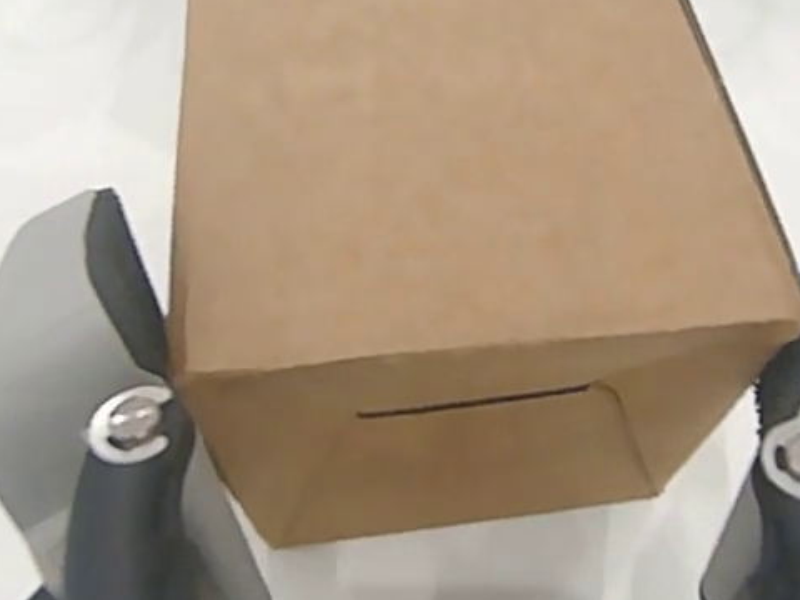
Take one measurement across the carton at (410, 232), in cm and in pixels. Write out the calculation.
Actual size ≈ 8.1 cm
Endpoints: (173, 260), (767, 192)
Apparent size = √((767 − 173)² + (260 − 192)²) = 598 px
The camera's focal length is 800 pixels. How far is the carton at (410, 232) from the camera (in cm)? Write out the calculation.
Distance = focal length × actual size / apparent size = 800 × 8.1 / 598 = 10.8 cm
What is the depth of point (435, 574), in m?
0.156
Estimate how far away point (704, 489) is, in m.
0.168
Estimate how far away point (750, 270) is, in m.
0.104
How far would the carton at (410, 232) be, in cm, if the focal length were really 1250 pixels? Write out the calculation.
Distance = focal length × actual size / apparent size = 1250 × 8.1 / 598 = 16.9 cm
